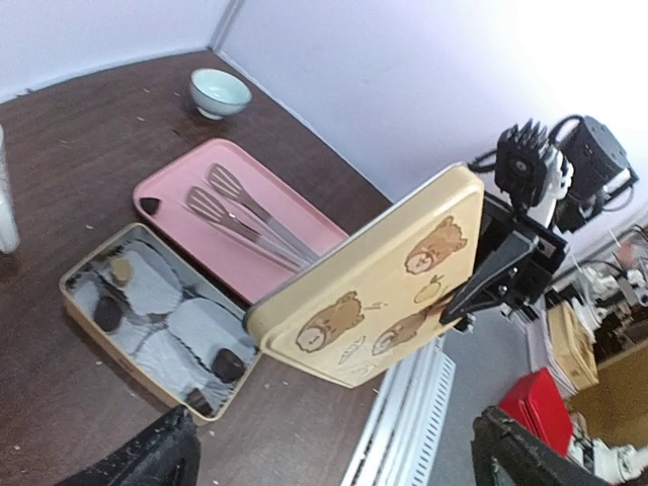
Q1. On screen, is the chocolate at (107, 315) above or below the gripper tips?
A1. Above.

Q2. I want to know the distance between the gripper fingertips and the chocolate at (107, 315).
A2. 11.7 in.

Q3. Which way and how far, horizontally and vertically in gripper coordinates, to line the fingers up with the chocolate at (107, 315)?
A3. Left 9.0 in and down 3.5 in.

